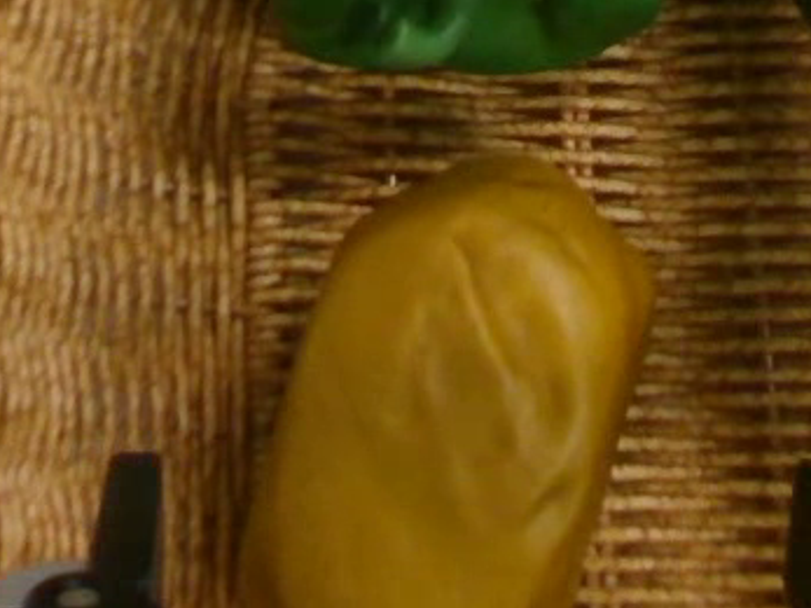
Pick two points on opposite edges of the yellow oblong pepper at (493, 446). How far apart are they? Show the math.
Physical size ≈ 4.7 cm
Edge pixels: (285, 391), (606, 477)
Apparent size = √((606 - 285)² + (477 - 391)²) = 332 px
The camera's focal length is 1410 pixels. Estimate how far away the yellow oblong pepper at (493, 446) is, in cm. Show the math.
Depth = focal length × physical size / apparent size = 1410 × 4.7 / 332 = 20.0 cm
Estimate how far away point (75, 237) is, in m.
0.245
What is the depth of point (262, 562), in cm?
20.7
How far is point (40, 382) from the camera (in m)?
0.230
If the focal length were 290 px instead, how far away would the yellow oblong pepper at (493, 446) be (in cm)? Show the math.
Depth = focal length × physical size / apparent size = 290 × 4.7 / 332 = 4.1 cm
